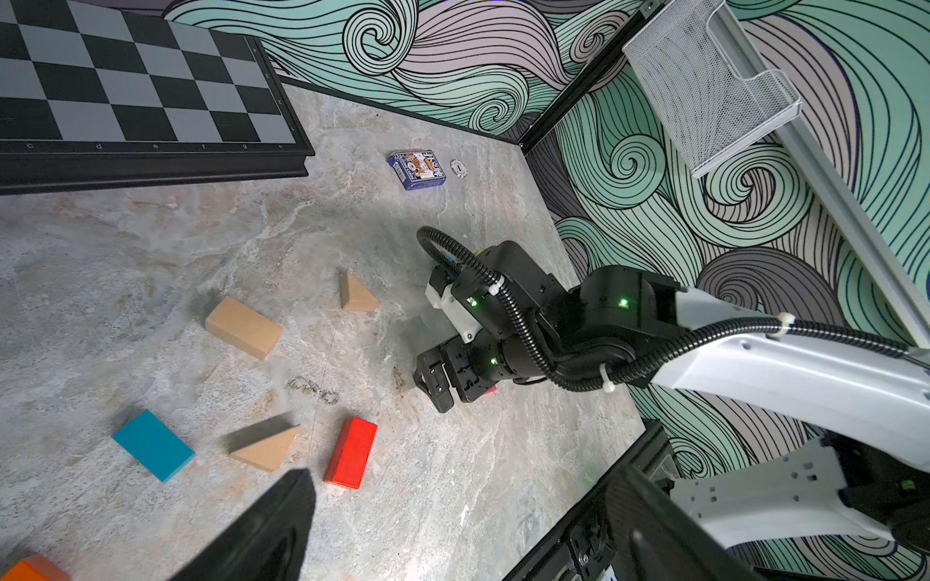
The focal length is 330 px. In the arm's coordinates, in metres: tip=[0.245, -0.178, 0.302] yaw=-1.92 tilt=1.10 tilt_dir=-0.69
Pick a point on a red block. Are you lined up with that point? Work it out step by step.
Red block: pixel (356, 436)
Where the gripper would land if lowered vertically: (286, 493)
Gap right in the image ≈ 0.050 m
Gap up in the image ≈ 0.047 m
Image right, in the arm's axes = (cos(yaw), sin(yaw)) = (cos(-1.92), sin(-1.92)) = (-0.342, -0.940)
Image up, in the arm's axes = (-sin(yaw), cos(yaw)) = (0.940, -0.342)
Move = gap right × image right + gap up × image up = 0.050 × (-0.342, -0.940) + 0.047 × (0.940, -0.342) = (0.027, -0.063) m
Target = tip + move = (0.245, -0.178) + (0.027, -0.063) = (0.272, -0.241) m
Length of the move = √(0.027² + (-0.063)²) = 0.069 m
Lined up (within 0.02 m)? 0.069 ≥ 0.02, so no
